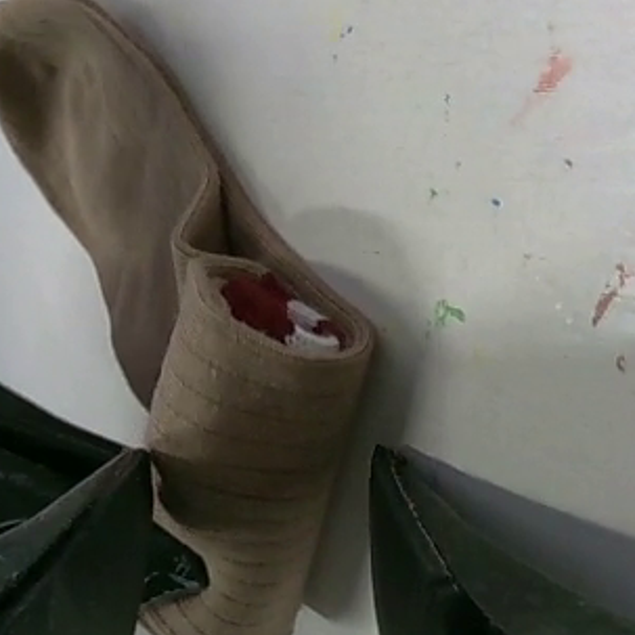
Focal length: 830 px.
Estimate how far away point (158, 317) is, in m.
0.209
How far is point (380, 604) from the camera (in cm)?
12.9
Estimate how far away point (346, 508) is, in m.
0.168
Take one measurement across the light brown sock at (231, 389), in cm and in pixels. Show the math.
True size ≈ 13.7 cm
Edges: (126, 34), (297, 609)
Apparent size = sqrt((297 - 126)^2 + (609 - 34)^2) = 600 px
